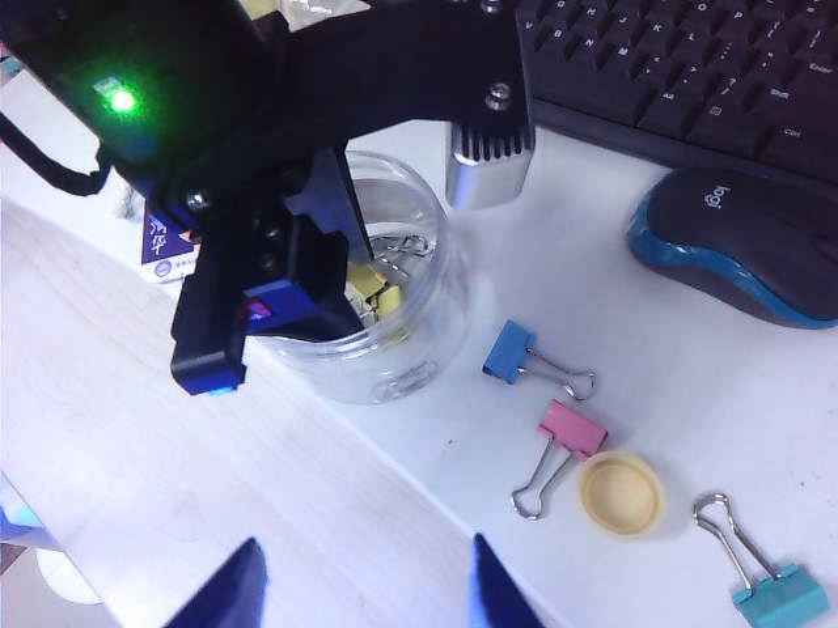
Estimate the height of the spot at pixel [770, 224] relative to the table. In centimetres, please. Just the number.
3
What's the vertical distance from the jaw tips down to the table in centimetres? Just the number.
16
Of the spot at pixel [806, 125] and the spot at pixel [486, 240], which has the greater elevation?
spot at pixel [806, 125]
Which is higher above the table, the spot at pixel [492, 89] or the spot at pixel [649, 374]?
spot at pixel [492, 89]
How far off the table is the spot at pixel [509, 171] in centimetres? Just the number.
13
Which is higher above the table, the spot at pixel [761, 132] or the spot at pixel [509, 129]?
spot at pixel [509, 129]
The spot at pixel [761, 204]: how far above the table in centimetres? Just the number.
4
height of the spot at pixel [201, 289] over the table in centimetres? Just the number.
13
